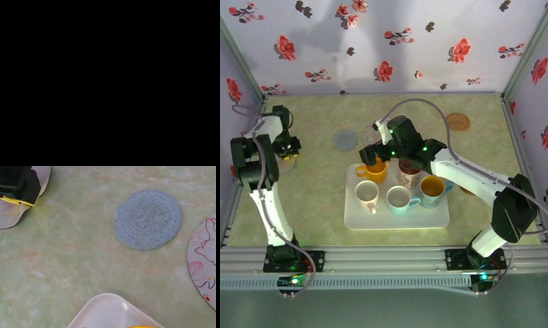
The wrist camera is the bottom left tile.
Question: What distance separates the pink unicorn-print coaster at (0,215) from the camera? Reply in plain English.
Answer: The depth of the pink unicorn-print coaster at (0,215) is 45.1 centimeters.

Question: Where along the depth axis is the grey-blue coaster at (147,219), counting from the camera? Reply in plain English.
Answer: The grey-blue coaster at (147,219) lies at roughly 35.3 centimeters from the camera.

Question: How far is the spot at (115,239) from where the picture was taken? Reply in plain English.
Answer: Measured from the camera, the spot at (115,239) is 35.5 centimeters away.

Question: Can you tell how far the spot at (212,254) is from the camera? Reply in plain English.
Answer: The spot at (212,254) sits 30.3 centimeters from the camera.

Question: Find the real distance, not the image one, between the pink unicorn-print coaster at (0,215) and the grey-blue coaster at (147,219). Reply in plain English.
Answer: The distance of the pink unicorn-print coaster at (0,215) from the grey-blue coaster at (147,219) is about 29.0 centimeters.

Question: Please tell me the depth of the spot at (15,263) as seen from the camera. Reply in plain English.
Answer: From where the picture was taken, the spot at (15,263) is about 38.4 centimeters away.

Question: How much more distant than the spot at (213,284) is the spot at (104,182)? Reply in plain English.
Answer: With the spot at (213,284) set to zero depth, the spot at (104,182) sits at 13.8 centimeters.

